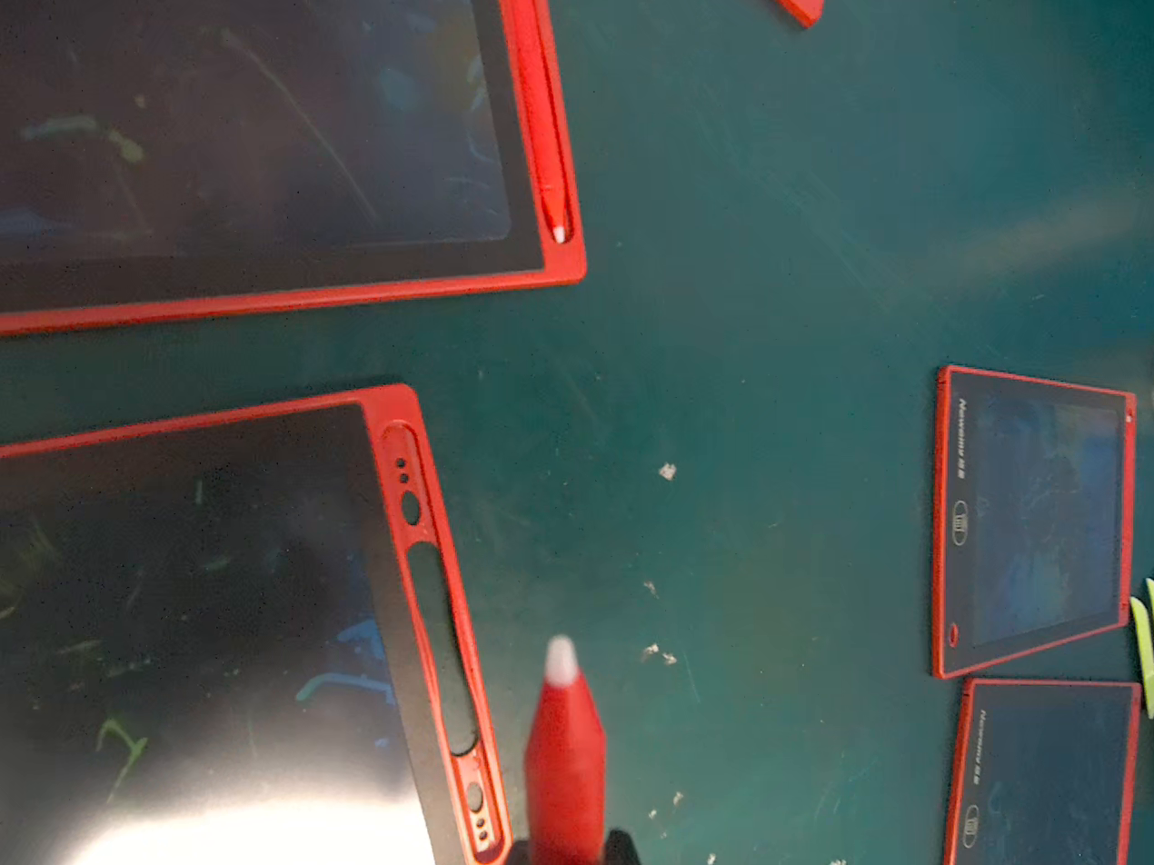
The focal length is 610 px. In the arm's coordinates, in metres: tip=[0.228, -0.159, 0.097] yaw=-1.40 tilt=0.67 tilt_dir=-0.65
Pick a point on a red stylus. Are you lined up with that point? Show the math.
Red stylus: at (563, 760)
Where the gripper would land if lowered vertically: (413, 691)
Gap right in the image ≈ -0.008 m (measured parallel to the ground, though from here the point appears right of the landing spot)
Gap up in the image ≈ 0.020 m (measured parallel to the ground, though from here the point appears below the landing spot)
Image right, in the arm's axes = (cos(yaw), sin(yaw)) = (cos(-1.40), sin(-1.40)) = (0.170, -0.985)
Image up, in the arm's axes = (-sin(yaw), cos(yaw)) = (0.985, 0.170)
Move = gap right * image right + gap up * image up = -0.008 * (0.170, -0.985) + 0.020 * (0.985, 0.170) = (0.018, 0.011) m
Target = tip + move = (0.228, -0.159) + (0.018, 0.011) = (0.246, -0.148) m
Length of the move = sqrt(0.018^2 + 0.011^2) = 0.021 m
Lined up (within 0.02 m)? 0.021 >= 0.02, so no
